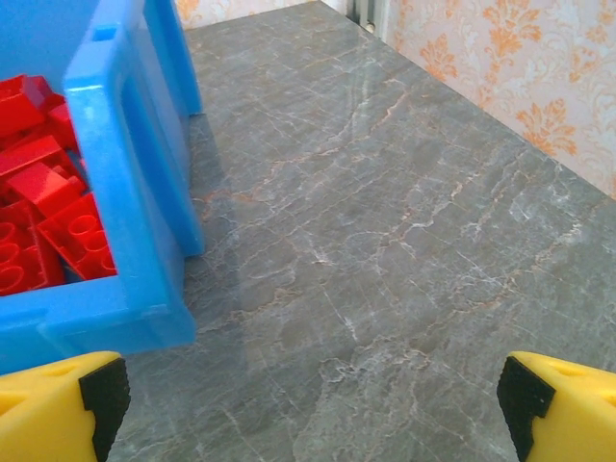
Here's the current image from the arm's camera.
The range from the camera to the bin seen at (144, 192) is 4.5 in.
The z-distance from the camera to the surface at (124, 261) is 4.5 in.
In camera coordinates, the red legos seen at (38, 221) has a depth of 7.2 in.
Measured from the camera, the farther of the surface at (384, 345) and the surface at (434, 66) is the surface at (434, 66).
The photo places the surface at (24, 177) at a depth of 7.7 in.
